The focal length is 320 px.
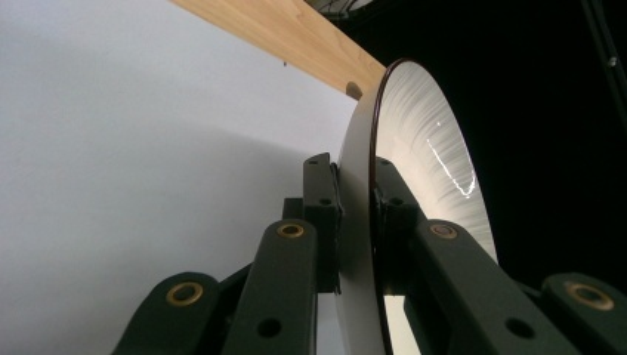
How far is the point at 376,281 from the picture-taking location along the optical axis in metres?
0.076

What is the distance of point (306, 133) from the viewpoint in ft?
0.750

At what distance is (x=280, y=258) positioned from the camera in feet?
0.213

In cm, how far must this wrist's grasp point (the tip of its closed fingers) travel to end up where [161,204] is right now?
7.6

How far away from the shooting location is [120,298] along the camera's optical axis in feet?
0.372

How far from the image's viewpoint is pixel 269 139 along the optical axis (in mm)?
196

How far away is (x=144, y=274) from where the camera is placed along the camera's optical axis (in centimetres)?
12.1

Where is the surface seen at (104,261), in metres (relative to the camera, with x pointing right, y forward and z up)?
(-0.073, 0.112, -0.029)

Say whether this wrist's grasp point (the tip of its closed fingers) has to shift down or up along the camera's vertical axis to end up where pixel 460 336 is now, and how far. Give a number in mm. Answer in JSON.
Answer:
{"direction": "down", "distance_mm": 24}

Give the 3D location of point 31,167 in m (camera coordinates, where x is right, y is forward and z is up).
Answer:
(-0.090, 0.101, 0.003)

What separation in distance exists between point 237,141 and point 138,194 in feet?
0.203

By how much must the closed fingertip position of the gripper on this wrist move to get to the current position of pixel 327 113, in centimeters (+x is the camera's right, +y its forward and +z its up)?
(0.1, 14.8, 5.4)

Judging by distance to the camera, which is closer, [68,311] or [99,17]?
[68,311]

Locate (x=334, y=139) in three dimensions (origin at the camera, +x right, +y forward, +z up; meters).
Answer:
(0.017, 0.259, 0.031)

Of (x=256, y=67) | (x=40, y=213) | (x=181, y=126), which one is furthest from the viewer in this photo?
(x=256, y=67)

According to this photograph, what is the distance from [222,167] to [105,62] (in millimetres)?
66

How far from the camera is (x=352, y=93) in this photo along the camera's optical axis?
359mm

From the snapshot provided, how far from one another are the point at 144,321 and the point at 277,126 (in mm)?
163

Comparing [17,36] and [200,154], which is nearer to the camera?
[17,36]

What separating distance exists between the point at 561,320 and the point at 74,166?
0.462 feet

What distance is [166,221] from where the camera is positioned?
0.436ft

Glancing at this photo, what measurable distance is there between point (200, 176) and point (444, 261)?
11.9 cm

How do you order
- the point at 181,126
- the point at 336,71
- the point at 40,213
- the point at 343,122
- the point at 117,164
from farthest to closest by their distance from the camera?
1. the point at 336,71
2. the point at 343,122
3. the point at 181,126
4. the point at 117,164
5. the point at 40,213

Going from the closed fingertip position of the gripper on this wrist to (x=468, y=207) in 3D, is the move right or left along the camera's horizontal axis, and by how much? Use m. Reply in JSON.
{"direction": "right", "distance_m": 0.094}

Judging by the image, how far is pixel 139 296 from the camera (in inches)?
4.67

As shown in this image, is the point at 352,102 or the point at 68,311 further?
the point at 352,102

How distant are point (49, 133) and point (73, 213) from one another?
28 millimetres
